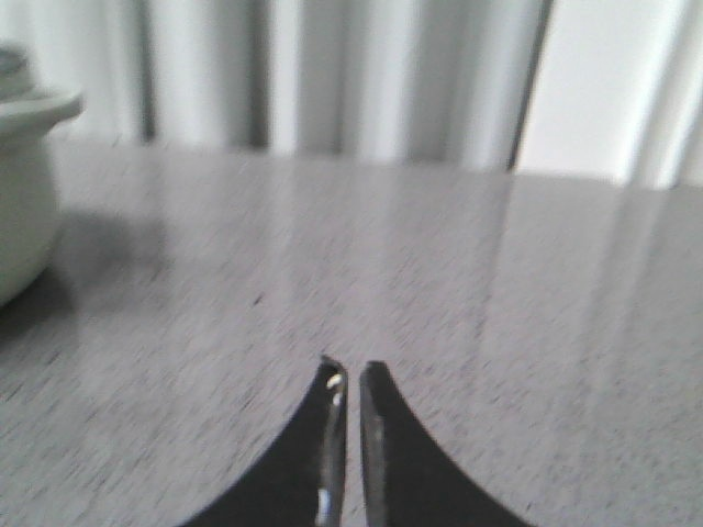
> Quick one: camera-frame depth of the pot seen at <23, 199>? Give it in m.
0.292 meters
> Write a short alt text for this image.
Gripper tips over a speckled grey surface
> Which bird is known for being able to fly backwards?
The hummingbird
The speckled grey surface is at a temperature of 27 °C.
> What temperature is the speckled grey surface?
27 °C
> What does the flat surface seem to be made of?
It looks like speckled stone, such as granite, or something made to resemble it.
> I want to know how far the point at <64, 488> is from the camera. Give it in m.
0.213 meters
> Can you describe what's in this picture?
A dark two-pronged gripper points out over a speckled grey surface, with a pale rounded object partly in view on the left and white vertical folds or panels behind.
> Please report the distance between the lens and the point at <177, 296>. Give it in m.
0.357 meters
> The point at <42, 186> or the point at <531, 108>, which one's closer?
The point at <42, 186>
